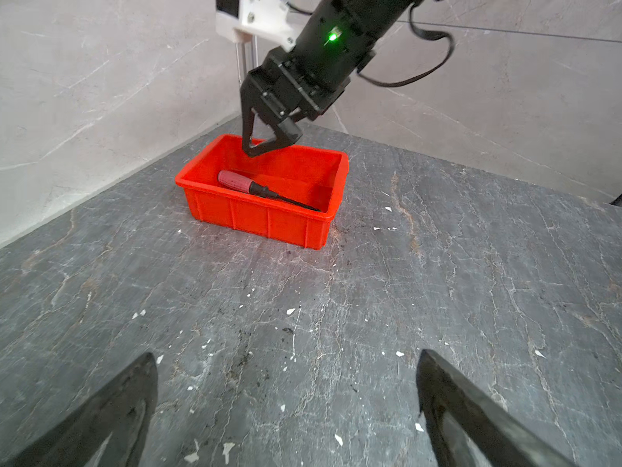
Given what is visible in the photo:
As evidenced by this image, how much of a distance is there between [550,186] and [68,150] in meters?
0.797

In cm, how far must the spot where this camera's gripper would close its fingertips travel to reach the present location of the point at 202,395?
15.7

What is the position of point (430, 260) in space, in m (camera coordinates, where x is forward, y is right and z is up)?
(0.327, 0.141, -0.029)

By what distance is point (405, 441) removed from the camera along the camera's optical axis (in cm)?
20.3

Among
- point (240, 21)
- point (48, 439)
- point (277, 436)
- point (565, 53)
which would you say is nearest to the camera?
point (48, 439)

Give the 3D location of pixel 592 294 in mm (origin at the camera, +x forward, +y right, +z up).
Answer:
(309, 297, -60)

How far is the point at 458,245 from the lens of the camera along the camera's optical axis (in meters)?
0.346

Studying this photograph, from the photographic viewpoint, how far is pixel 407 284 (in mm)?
299

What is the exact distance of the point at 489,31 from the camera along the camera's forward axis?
42.3 centimetres

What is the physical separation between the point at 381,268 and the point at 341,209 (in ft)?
0.342

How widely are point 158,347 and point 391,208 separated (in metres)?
0.328

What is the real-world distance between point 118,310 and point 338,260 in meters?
0.240

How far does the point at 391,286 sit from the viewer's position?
296mm

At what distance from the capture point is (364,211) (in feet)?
1.245

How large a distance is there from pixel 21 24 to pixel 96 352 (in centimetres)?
35.1

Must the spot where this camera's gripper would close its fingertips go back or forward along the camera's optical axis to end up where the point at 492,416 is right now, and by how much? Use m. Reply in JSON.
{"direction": "back", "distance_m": 0.026}

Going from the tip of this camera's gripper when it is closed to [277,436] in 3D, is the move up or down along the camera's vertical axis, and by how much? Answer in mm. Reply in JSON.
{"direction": "down", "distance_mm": 92}

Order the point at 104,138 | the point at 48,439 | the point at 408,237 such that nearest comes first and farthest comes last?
the point at 48,439 < the point at 408,237 < the point at 104,138

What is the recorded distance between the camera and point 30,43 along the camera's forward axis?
0.883ft

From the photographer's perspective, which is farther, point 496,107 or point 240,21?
point 496,107

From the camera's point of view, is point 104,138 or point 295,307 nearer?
point 295,307

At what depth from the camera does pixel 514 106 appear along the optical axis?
1.520 feet

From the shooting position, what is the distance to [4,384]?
199mm

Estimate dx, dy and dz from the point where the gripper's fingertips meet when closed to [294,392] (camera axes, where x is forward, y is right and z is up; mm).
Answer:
(121, -5, -73)

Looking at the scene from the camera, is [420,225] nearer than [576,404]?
No

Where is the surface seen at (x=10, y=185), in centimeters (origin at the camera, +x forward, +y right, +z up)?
(29.9, -38.7, 5.8)

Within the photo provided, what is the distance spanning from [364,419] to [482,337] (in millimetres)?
138
